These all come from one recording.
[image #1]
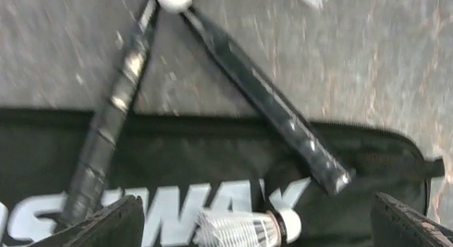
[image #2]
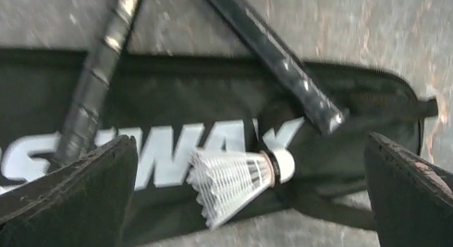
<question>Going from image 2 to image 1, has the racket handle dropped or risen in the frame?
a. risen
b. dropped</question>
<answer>b. dropped</answer>
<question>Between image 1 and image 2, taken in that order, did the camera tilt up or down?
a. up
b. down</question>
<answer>b. down</answer>
